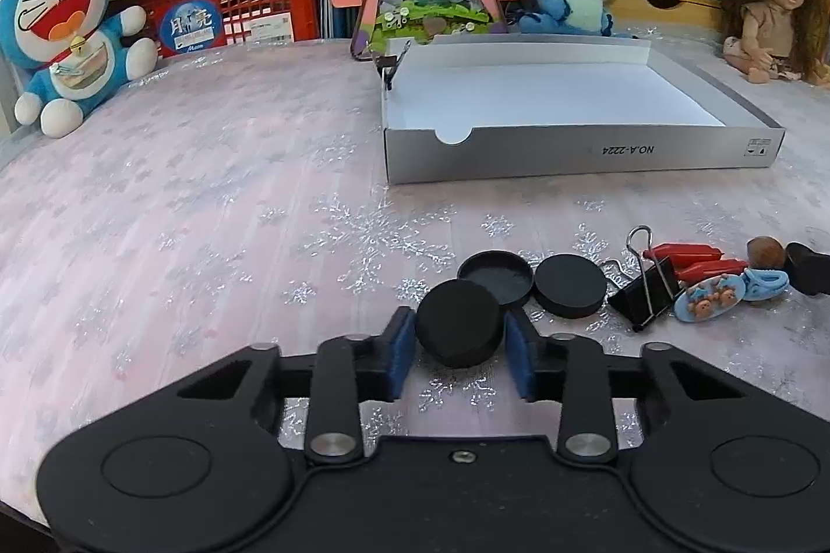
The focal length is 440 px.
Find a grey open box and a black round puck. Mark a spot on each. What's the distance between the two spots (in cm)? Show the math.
Grey open box: pixel (582, 148), depth ≈ 25.3 cm
Black round puck: pixel (459, 330), depth ≈ 14.5 cm
Difference across the image ≈ 10.7 cm
Depth difference = 25.3 - 14.5 = 10.8 cm
Total distance = √(difference across the image² + depth difference²) = √(10.7² + 10.8²) = 15.2 cm
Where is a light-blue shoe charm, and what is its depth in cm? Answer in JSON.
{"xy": [768, 283], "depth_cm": 17.3}
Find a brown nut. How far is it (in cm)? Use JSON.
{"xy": [766, 251], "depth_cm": 19.1}
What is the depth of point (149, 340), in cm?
15.4
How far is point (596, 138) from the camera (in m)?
0.249
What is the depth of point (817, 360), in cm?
14.8
